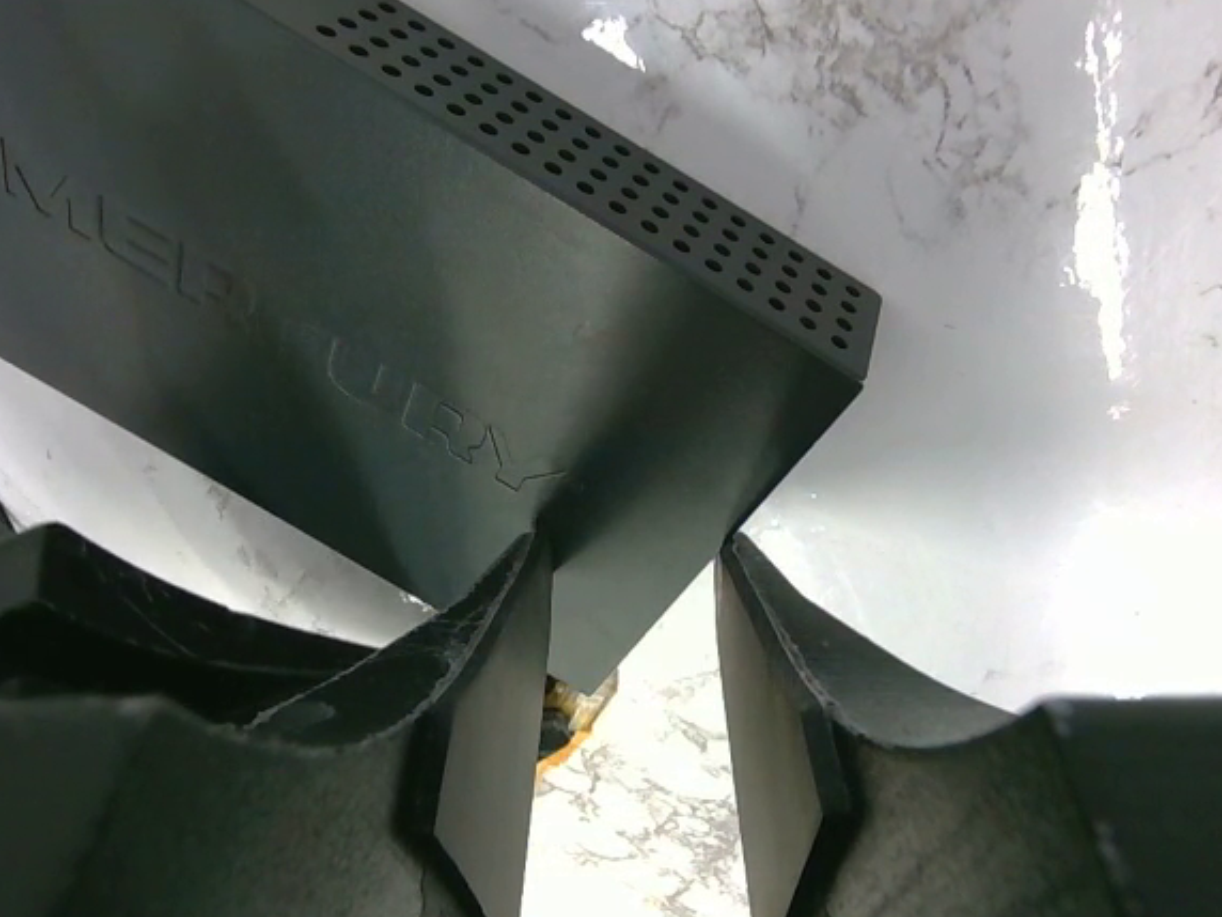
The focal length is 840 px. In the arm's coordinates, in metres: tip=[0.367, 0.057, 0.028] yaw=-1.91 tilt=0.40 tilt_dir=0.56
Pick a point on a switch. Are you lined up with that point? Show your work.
Switch: pixel (387, 306)
Going straight down, the gripper lands at: (630, 550)
Error right in the image ≈ -0.037 m
Error up in the image ≈ 0.045 m
Image right, in the arm's axes = (cos(yaw), sin(yaw)) = (cos(-1.91), sin(-1.91)) = (-0.333, -0.943)
Image up, in the arm's axes = (-sin(yaw), cos(yaw)) = (0.943, -0.333)
Move = error right × image right + error up × image up = -0.037 × (-0.333, -0.943) + 0.045 × (0.943, -0.333) = (0.055, 0.020) m
New position = tip + move = (0.367, 0.057) + (0.055, 0.020) = (0.422, 0.077) m
Length of the move = √(0.055² + 0.020²) = 0.059 m
Lined up (within 0.02 m)? 0.059 ≥ 0.02, so no
